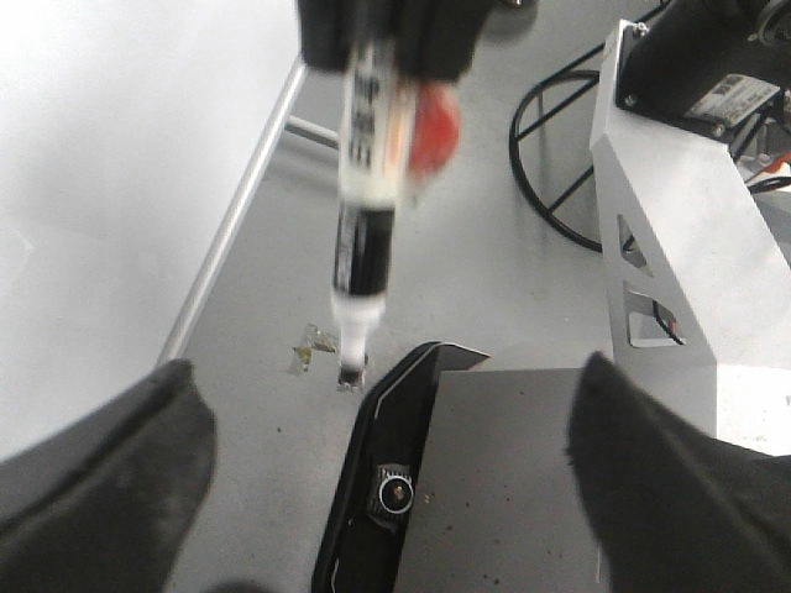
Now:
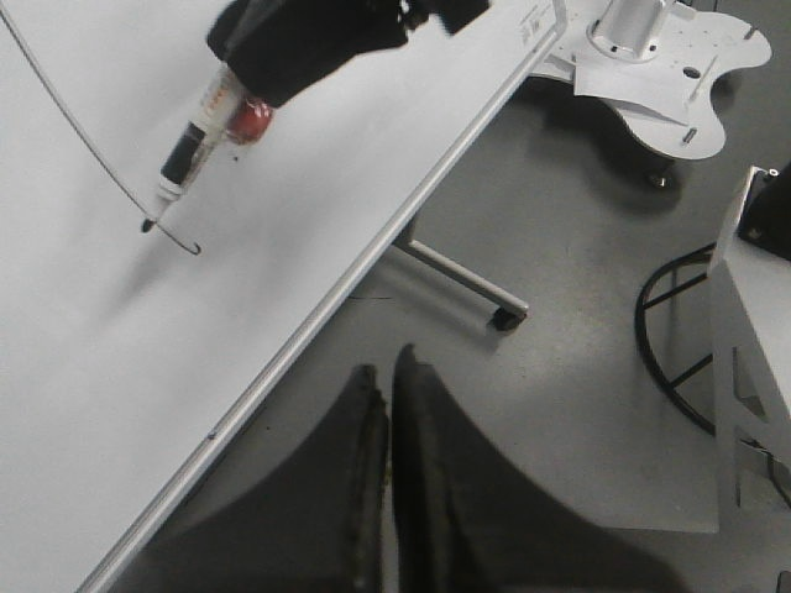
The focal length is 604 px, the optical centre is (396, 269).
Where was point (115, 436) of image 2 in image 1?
hidden
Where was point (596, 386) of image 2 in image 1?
[483, 225]
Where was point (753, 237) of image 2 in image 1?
[629, 105]
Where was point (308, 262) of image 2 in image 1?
[182, 222]
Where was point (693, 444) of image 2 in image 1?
[573, 259]
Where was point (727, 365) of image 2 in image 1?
[612, 228]
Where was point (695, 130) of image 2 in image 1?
out of view
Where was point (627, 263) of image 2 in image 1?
[496, 96]
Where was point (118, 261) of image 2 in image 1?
out of view
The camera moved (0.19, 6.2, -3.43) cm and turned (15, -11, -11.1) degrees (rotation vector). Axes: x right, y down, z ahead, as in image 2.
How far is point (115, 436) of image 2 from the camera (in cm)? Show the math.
In image 1: hidden, so can't triangulate
Estimated depth ≈ 35.4 cm
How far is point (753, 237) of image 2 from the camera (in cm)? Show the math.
In image 1: (629, 105)
Lens distortion: small
With the camera's turn undone = (629, 105) rotated by (-15, 11, 11.1) degrees = (780, 321)
Disparity in y = 321 - 237 = 84 px
Pixels from centre = 321 - 269 = 52 px
Depth = (focal length × move down - pixels from centre × move ahead) / disparity = (604 × 6.2 - 52 × (-3.43)) / 84 = (3744.8 - (-178.36)) / 84 = 3923.16 / 84 = 46.7 cm
